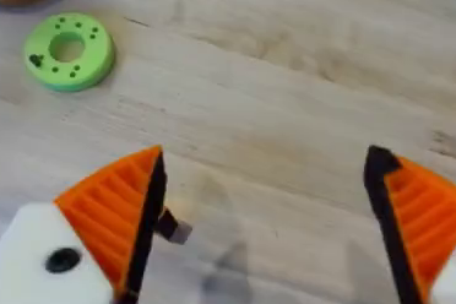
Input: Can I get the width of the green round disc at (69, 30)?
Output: 87 mm
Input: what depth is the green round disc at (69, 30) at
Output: 483 mm
